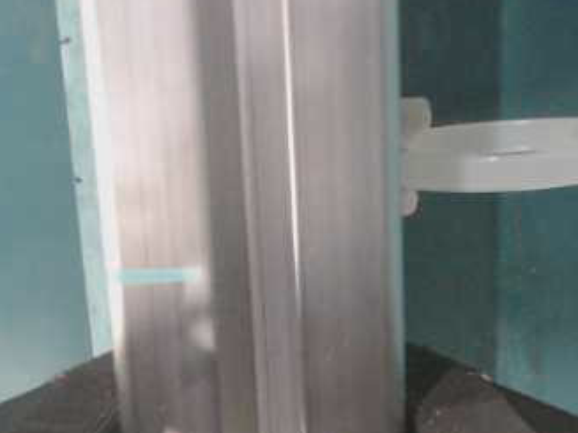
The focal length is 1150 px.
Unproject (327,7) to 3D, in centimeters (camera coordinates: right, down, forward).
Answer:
(0.4, -2.1, 11.7)

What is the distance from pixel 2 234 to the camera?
169 millimetres

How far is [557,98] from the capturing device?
0.166 metres

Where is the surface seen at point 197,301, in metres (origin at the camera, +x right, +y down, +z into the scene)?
(-0.010, 0.009, 0.121)

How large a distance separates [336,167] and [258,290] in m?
0.015

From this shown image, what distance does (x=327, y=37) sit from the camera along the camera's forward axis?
118 mm

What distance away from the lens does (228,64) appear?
118 millimetres

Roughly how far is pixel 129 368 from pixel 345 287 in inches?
0.97

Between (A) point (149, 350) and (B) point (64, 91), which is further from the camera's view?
(B) point (64, 91)

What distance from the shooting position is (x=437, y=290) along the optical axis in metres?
0.174

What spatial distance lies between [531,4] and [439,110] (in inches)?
0.75

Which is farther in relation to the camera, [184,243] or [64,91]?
[64,91]

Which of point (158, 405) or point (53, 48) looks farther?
point (53, 48)

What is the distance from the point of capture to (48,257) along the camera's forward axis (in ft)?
0.560

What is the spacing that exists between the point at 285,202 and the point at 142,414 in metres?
0.028

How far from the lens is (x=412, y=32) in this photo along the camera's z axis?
0.536 feet

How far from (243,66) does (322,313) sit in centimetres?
2.7

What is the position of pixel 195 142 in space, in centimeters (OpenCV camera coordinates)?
(-1.0, -0.8, 11.9)

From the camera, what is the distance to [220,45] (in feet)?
0.385

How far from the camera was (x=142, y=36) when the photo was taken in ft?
0.383
